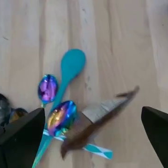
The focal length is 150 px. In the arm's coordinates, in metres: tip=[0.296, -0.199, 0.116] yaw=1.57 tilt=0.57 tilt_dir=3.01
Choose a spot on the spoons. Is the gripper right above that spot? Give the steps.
Spoons: pixel (56, 109)
Spot straight below the gripper: (78, 115)
Gap right in the picture ≈ -0.034 m
Gap up in the picture ≈ 0.008 m
Picture right, in the arm's axes = (cos(yaw), sin(yaw)) = (cos(1.57), sin(1.57)) = (0.001, 1.000)
Picture up, in the arm's axes = (-sin(yaw), cos(yaw)) = (-1.000, 0.001)
Move = gap right × picture right + gap up × picture up = -0.034 × (0.001, 1.000) + 0.008 × (-1.000, 0.001) = (-0.008, -0.034) m
Target = tip + move = (0.296, -0.199) + (-0.008, -0.034) = (0.288, -0.233) m
Distance to move = √((-0.008)² + (-0.034)²) = 0.035 m
Lined up (within 0.02 m)? 0.035 ≥ 0.02, so no
